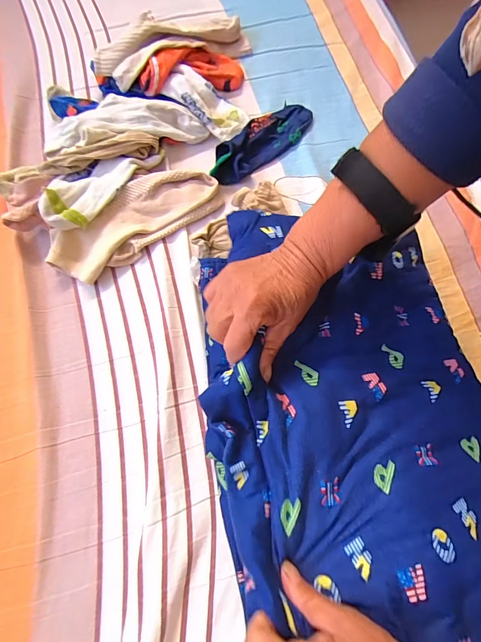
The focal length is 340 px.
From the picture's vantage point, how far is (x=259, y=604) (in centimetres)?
22.6

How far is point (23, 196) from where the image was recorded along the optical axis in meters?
0.411

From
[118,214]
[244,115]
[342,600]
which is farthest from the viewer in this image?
[244,115]

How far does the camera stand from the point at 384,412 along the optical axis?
28.7cm

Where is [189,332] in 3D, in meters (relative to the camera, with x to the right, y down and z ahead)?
(-0.060, 0.013, 0.403)

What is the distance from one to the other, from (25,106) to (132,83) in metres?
0.163

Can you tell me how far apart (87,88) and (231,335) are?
49.9 centimetres

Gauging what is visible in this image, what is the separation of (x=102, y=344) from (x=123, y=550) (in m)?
0.208

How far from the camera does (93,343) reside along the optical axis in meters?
0.396

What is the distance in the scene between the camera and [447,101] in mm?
206

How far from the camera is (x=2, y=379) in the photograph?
0.381 m

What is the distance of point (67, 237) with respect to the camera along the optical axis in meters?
0.414

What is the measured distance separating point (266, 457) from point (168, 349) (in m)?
0.173

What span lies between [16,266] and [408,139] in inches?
17.00

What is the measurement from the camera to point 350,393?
0.945ft

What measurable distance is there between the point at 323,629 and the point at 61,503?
0.259m

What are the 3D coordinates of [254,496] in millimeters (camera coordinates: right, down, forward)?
(11, 133, 260)

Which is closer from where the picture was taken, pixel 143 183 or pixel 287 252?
pixel 287 252

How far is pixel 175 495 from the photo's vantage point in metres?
0.333

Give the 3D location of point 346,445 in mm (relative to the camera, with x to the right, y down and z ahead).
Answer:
(84, 99, 272)

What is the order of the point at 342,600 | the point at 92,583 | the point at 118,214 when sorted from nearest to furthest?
the point at 342,600 → the point at 92,583 → the point at 118,214

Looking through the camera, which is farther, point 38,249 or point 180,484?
point 38,249
